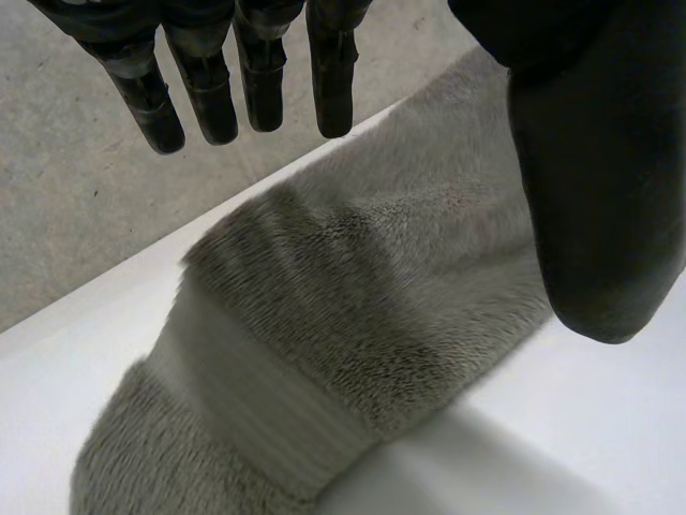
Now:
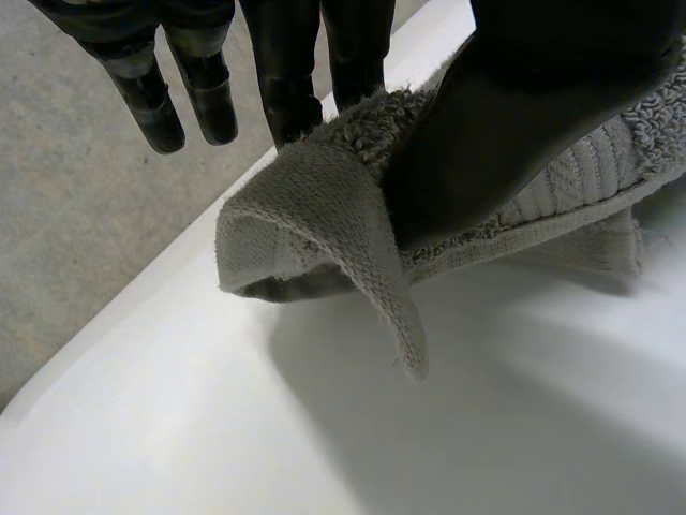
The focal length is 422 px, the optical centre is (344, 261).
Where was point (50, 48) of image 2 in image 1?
[27, 77]
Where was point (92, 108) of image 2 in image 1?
[54, 137]
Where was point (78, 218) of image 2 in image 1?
[13, 234]
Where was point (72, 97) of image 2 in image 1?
[37, 122]
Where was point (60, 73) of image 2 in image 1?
[30, 100]
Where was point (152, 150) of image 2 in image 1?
[105, 185]
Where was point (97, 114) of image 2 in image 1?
[57, 142]
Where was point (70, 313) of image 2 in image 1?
out of view
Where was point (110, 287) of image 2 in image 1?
[29, 305]
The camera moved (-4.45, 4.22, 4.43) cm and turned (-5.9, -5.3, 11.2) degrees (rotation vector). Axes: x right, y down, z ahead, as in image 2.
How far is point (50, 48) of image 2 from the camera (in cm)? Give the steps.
Same point in image 1: (27, 77)
Lens distortion: small
With the camera's turn undone = (27, 77) rotated by (5.9, 5.3, -11.2) degrees = (40, 99)
Shift in y = 99 - 48 = 51 px
Pixels from centre = 99 - 261 = -162 px
Depth = (focal length * move down - pixels from centre * move ahead) / shift = (422 * 4.22 - (-162) * 4.43) / 51 = (1780.84 - (-717.66)) / 51 = 2498.5 / 51 = 49.0 cm
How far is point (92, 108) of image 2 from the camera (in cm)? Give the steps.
Same point in image 1: (54, 137)
Lens distortion: small
With the camera's turn undone = (54, 137) rotated by (5.9, 5.3, -11.2) degrees = (79, 152)
Shift in y = 152 - 108 = 44 px
Pixels from centre = 152 - 261 = -109 px
Depth = (focal length * move down - pixels from centre * move ahead) / shift = (422 * 4.22 - (-109) * 4.43) / 44 = (1780.84 - (-482.87)) / 44 = 2263.71 / 44 = 51.4 cm
